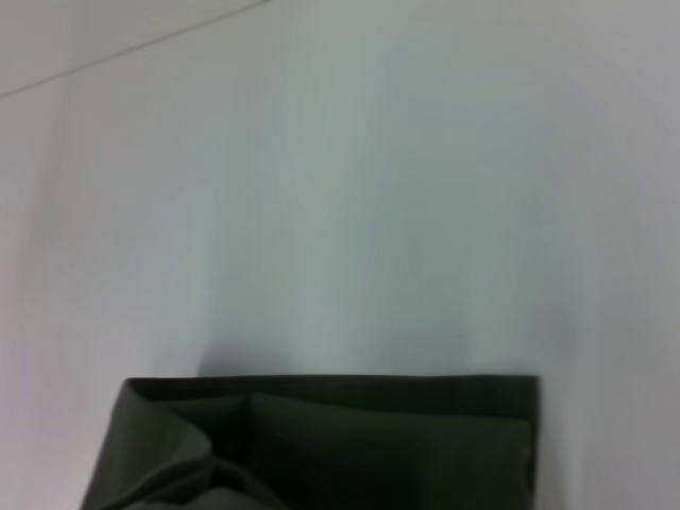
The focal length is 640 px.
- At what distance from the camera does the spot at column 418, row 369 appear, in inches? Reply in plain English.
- The spot at column 418, row 369 lies at roughly 11.9 inches from the camera.
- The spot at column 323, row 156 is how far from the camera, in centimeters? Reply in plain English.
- Looking through the camera, the spot at column 323, row 156 is about 37.4 centimeters away.
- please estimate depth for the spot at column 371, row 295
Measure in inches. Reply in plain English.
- The range from the camera to the spot at column 371, row 295 is 13.0 inches.
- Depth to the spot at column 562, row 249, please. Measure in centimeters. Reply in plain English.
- The distance between the lens and the spot at column 562, row 249 is 27.7 centimeters.
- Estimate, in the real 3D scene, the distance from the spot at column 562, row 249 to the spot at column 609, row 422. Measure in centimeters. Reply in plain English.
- Going straight from the spot at column 562, row 249 to the spot at column 609, row 422 covers 7.3 centimeters.
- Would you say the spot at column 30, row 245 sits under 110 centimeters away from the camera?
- yes
